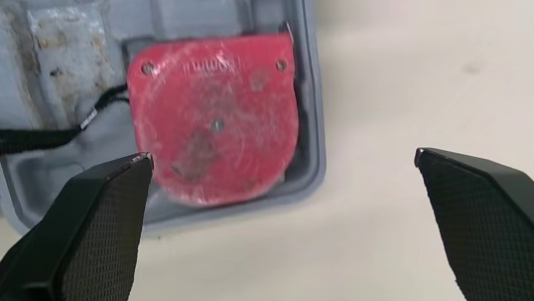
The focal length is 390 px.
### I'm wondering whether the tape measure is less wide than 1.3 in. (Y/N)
N

